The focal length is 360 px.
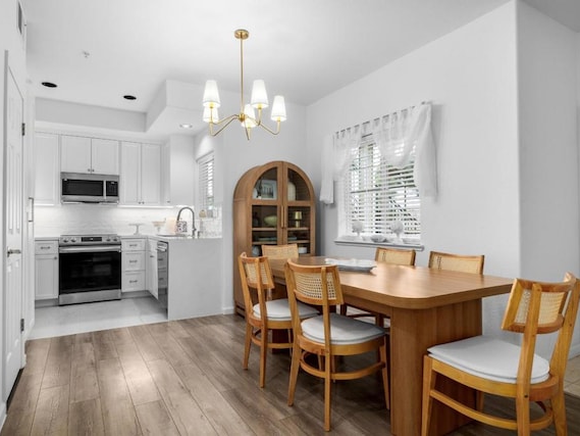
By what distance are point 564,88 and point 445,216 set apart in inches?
55.9

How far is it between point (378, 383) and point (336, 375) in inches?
28.3

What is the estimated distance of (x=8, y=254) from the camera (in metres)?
2.26

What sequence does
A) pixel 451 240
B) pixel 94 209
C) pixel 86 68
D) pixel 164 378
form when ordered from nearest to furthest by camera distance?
pixel 164 378, pixel 451 240, pixel 86 68, pixel 94 209

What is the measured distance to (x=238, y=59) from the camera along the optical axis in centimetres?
365

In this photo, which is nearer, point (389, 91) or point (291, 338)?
point (291, 338)

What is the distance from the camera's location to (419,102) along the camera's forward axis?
349 centimetres

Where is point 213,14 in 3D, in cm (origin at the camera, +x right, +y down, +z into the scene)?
(-60, -159, 285)

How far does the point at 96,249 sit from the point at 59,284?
0.63 m

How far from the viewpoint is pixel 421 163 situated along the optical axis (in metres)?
3.31

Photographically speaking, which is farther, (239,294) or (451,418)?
(239,294)

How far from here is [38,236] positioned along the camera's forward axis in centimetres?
521

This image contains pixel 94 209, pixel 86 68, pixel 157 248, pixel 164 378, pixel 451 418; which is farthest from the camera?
pixel 94 209

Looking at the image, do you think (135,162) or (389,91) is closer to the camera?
(389,91)

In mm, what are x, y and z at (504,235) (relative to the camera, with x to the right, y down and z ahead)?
(1629, 132, 2825)

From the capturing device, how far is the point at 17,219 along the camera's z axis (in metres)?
2.60

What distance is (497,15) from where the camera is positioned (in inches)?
113

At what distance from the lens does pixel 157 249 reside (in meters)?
4.62

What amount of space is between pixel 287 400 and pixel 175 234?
142 inches

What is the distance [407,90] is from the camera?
3.63 m

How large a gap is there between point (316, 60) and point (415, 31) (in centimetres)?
98

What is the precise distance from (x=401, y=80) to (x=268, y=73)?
140cm

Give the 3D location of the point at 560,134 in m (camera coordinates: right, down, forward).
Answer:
(2.22, -0.69, 3.07)
